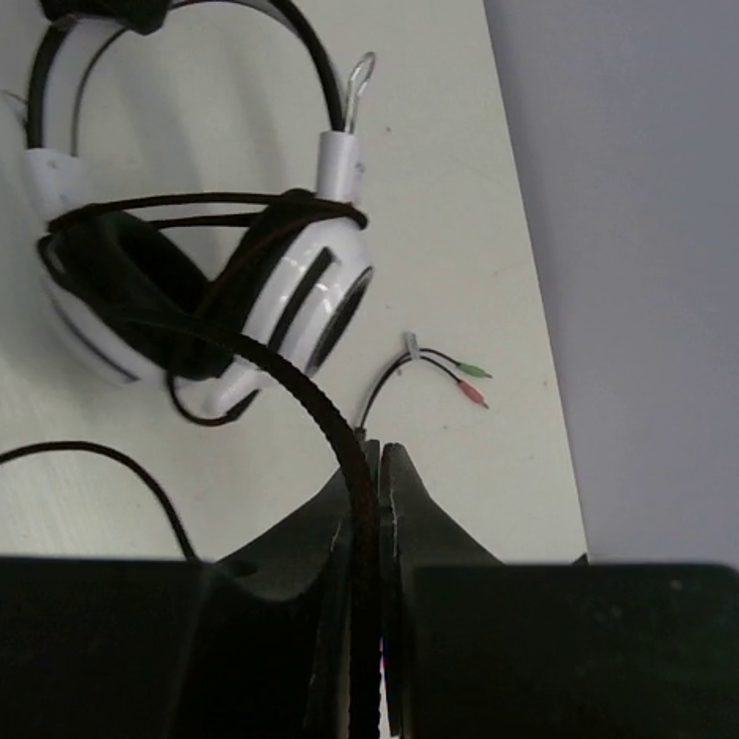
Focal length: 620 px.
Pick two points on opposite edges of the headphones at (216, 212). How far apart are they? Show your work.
Actual size ≈ 14.9 cm
Opposite edges: (38, 212), (358, 212)
Size in the image = 358 − 38 = 320 px
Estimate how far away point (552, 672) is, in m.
0.03
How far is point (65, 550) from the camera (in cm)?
35.7
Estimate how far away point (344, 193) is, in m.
0.27
